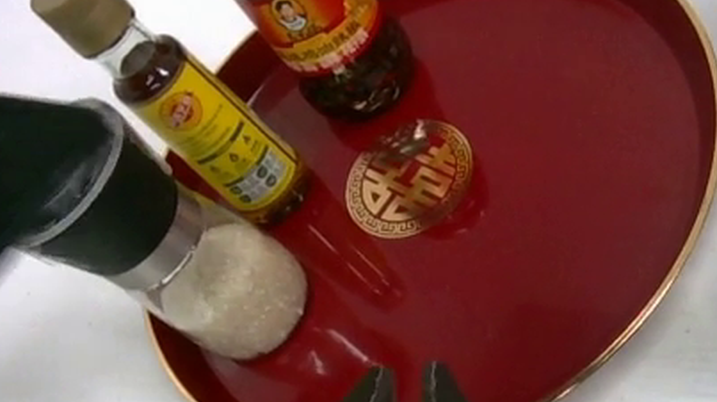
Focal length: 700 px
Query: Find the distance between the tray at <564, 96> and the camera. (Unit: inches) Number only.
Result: 13.5
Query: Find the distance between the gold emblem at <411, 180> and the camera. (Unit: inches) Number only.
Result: 14.0
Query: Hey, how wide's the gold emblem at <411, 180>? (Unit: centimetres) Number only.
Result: 6.9
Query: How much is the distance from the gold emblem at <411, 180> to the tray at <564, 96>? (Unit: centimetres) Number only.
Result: 8.6
